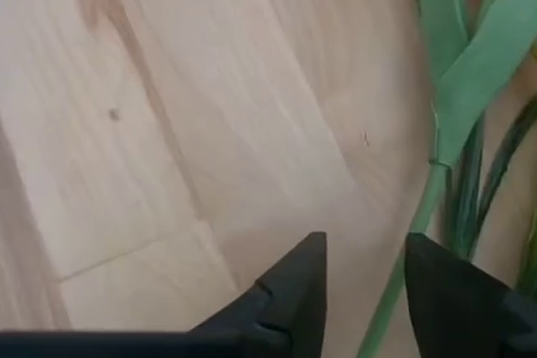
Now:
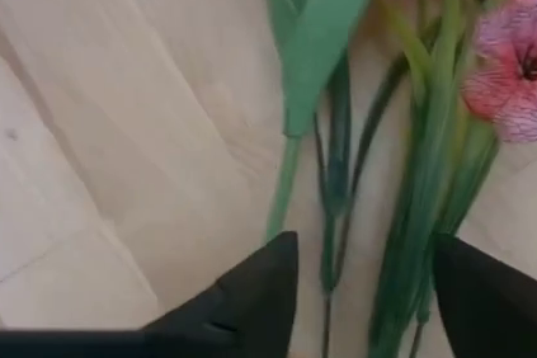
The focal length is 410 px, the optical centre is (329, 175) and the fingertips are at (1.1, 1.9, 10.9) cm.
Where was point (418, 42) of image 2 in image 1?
out of view
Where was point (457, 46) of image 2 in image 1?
out of view
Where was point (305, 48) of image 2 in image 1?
[468, 74]
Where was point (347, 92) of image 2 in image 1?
[482, 124]
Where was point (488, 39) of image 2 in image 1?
out of view
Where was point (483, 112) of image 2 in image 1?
out of view
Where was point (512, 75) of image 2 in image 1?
out of view
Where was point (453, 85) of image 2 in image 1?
out of view
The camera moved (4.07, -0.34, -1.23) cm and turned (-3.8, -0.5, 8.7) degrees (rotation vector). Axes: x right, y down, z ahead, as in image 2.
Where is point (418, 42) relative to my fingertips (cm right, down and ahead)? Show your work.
Same point in image 1: out of view, so can't triangulate
Depth by eye: about 14.2 cm
Right of the camera = (x - centre x) * depth / focal length = (418 - 329) * 14.2 / 410 = 3.1 cm
Down from the camera = (y - centre y) * depth / focal length = (42 - 175) * 14.2 / 410 = -4.6 cm
Offset = (right, down, depth) - fingertips = (3.1, -4.6, 14.2) - (1.1, 1.9, 10.9) = (2.0, -6.5, 3.3) cm
Is that point where the fingertips would close? no
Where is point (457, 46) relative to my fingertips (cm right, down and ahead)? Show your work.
Same point in image 1: out of view, so can't triangulate
Depth by eye: about 12.6 cm
Right of the camera = (x - centre x) * depth / focal length = (457 - 329) * 12.6 / 410 = 3.9 cm
Down from the camera = (y - centre y) * depth / focal length = (46 - 175) * 12.6 / 410 = -4.0 cm
Offset = (right, down, depth) - fingertips = (3.9, -4.0, 12.6) - (1.1, 1.9, 10.9) = (2.8, -5.9, 1.7) cm
Is that point where the fingertips would close? no
